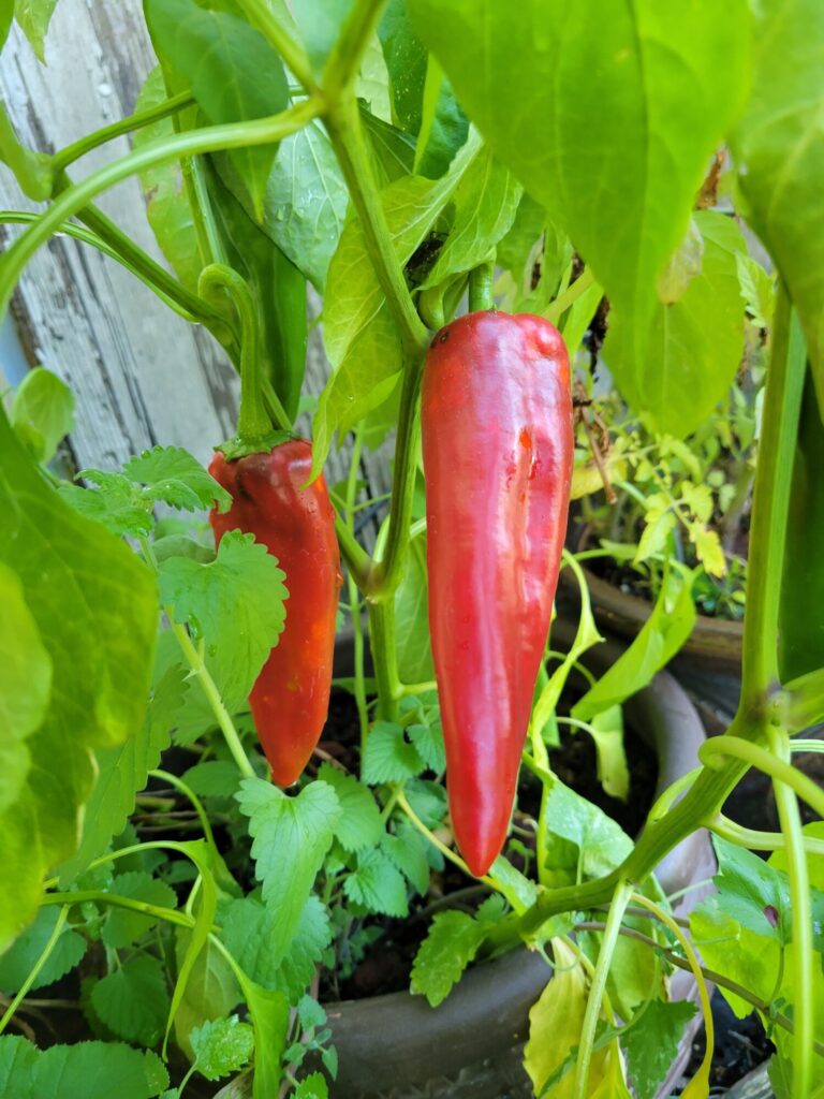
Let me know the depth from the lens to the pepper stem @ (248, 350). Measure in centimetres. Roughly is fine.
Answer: The pepper stem @ (248, 350) sits about 36 centimetres away.
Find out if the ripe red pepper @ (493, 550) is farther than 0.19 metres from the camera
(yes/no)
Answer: Yes
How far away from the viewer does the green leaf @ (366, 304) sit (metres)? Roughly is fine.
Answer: The green leaf @ (366, 304) sits about 0.33 metres away.
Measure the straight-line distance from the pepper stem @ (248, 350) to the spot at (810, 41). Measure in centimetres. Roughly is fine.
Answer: Somewhere around 18 centimetres.
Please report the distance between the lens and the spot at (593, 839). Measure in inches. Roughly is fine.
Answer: Maybe 18 inches.
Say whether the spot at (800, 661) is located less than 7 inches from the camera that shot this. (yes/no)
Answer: No
